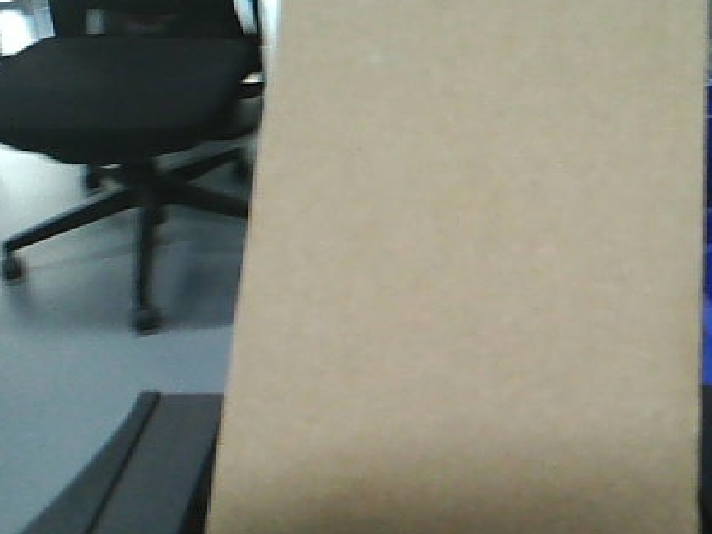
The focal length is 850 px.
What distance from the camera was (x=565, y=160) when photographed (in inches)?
3.23

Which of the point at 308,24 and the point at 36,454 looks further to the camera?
the point at 36,454

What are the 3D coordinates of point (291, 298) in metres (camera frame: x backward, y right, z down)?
(-0.083, -0.006, 0.003)

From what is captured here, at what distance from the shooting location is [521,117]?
0.083m

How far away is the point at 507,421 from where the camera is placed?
0.079 m

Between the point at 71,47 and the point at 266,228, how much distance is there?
6.101ft

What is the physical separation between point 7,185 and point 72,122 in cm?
72.4

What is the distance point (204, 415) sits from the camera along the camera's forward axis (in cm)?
9.5

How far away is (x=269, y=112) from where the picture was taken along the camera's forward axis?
0.086 m

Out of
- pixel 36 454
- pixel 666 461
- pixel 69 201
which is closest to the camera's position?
pixel 666 461

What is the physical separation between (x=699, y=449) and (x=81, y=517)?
0.058 m

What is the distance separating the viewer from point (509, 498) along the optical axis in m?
0.079

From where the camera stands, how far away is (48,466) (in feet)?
4.846

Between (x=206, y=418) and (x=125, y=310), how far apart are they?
1748 millimetres

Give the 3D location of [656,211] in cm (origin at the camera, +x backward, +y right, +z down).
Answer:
(-8.1, 3.0, -0.5)

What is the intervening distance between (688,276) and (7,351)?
5.796 feet

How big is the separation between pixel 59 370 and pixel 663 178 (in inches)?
66.38

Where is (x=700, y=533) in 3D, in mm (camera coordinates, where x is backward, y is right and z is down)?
(-80, 33, 26)

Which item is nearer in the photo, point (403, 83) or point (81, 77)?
point (403, 83)

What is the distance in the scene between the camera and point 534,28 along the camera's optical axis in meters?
0.085

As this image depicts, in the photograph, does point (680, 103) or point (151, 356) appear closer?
point (680, 103)

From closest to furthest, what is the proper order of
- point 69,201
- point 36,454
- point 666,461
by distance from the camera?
1. point 666,461
2. point 36,454
3. point 69,201

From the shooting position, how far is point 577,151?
8.2 centimetres
